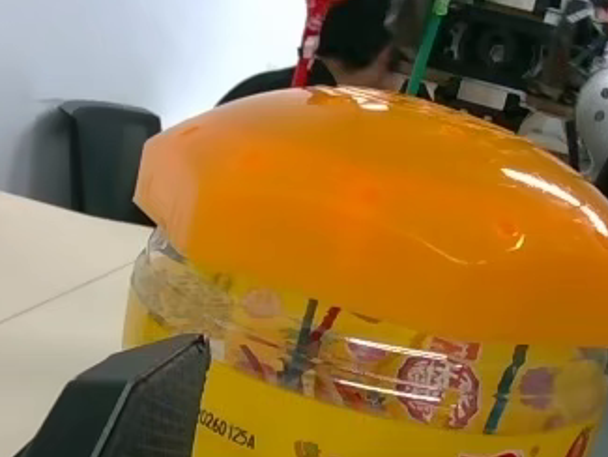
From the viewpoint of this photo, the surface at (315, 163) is 6 in away.
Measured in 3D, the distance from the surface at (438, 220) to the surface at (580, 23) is 8 in.
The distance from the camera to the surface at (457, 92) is 13 in.
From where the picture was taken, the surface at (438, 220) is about 6 in away.
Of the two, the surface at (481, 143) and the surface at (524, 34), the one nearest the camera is the surface at (481, 143).
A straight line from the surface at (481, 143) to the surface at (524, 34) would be 6 in long.
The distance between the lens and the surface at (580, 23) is 12 in.
